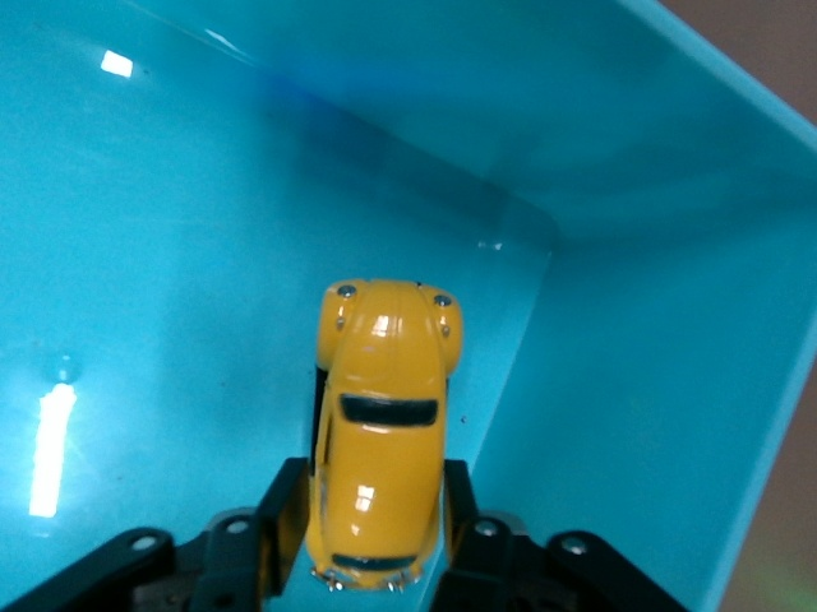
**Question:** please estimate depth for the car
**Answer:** The camera is separated from the car by 0.144 meters.

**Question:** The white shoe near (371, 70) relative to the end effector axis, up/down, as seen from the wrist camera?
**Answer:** I don't see a white shoe.

